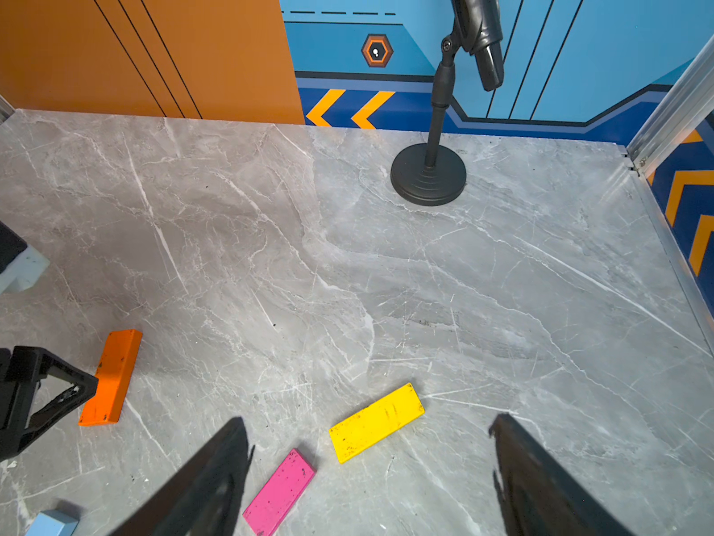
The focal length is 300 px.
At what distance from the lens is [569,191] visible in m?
0.43

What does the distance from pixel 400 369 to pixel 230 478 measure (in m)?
0.26

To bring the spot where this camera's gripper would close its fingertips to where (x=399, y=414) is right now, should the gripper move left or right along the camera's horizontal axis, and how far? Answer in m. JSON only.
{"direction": "right", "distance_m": 0.036}

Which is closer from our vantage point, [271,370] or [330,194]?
[271,370]

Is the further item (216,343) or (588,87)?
(588,87)

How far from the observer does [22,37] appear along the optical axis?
1.687 ft

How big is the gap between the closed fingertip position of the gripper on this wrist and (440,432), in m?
0.23

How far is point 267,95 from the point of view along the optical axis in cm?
53.7

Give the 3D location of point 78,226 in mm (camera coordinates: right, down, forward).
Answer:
(-402, -56, 455)

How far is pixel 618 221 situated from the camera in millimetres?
397

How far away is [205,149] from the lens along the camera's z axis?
1.710ft

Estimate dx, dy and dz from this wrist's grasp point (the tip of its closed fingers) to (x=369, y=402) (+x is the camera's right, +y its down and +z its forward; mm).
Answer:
(8, 80, 216)

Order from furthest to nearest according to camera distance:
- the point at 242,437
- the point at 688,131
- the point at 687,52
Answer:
the point at 688,131 > the point at 687,52 > the point at 242,437

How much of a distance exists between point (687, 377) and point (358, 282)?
367 mm

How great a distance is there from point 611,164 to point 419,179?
309 mm

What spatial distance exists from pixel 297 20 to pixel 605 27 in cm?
42.1

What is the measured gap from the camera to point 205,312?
14.69 inches

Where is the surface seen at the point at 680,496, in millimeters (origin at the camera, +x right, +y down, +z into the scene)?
(287, 189, 255)

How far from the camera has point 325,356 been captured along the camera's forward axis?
337 millimetres

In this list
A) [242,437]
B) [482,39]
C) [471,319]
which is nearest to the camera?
[242,437]

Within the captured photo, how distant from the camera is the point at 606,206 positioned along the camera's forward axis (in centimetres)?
41.0

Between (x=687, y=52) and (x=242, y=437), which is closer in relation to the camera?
(x=242, y=437)

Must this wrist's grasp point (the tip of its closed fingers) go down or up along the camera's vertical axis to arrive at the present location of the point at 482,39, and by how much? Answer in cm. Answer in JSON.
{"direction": "up", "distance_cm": 25.4}

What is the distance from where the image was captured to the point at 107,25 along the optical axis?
0.48 meters

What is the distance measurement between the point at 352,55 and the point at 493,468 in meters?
0.53

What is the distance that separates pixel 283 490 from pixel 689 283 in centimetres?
50.5

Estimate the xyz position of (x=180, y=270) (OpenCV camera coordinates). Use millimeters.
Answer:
(-229, 2, 405)
